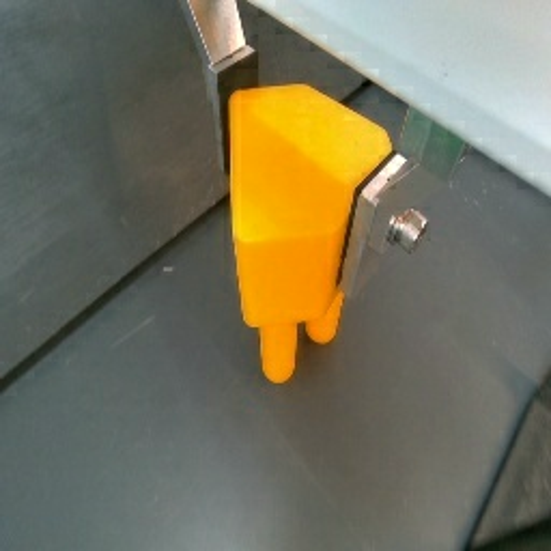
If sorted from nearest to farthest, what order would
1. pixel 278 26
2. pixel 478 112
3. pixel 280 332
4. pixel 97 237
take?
pixel 478 112 < pixel 280 332 < pixel 97 237 < pixel 278 26

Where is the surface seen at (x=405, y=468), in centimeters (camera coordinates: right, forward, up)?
(6.7, 16.4, -7.0)

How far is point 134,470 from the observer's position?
170mm

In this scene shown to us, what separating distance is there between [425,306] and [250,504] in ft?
0.44

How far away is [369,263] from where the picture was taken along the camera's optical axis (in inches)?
4.74

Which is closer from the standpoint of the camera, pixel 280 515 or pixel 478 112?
pixel 478 112

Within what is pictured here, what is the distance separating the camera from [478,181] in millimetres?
258

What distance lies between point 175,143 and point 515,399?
0.776ft

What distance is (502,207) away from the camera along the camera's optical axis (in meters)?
0.24

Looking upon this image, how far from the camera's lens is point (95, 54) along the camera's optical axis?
209 millimetres

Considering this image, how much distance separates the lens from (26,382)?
197 mm

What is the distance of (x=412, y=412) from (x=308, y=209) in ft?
0.38

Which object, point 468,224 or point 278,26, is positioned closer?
point 468,224

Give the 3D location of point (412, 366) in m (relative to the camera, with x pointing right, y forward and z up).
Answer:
(0.081, 0.189, -0.038)

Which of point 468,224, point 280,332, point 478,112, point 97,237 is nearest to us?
point 478,112

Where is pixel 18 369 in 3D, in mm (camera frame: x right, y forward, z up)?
(-146, 194, -40)

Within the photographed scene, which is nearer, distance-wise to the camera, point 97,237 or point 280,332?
point 280,332

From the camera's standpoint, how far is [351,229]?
11.5 centimetres

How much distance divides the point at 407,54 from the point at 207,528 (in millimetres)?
161

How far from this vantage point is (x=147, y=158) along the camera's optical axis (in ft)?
0.74

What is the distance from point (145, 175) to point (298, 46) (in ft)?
0.50

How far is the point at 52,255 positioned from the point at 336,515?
7.54 inches

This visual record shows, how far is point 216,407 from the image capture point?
0.603 feet
